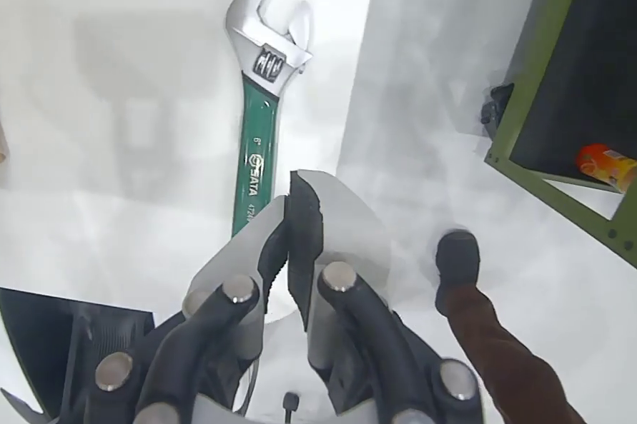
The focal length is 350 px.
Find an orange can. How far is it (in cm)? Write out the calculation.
Pixel: (606, 165)
Edges: (597, 181), (613, 150)
Apparent size = √((613 − 597)² + (181 − 150)²) = 35 px
True size ≈ 6.4 cm
Depth = focal length × true size / apparent size = 350 × 6.4 / 35 = 64.0 cm
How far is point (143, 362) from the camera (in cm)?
7.5
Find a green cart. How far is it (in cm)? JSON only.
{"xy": [635, 12], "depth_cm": 54.5}
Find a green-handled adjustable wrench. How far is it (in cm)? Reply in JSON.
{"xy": [264, 118], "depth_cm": 17.2}
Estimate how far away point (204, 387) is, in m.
0.07
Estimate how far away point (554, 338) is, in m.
1.01
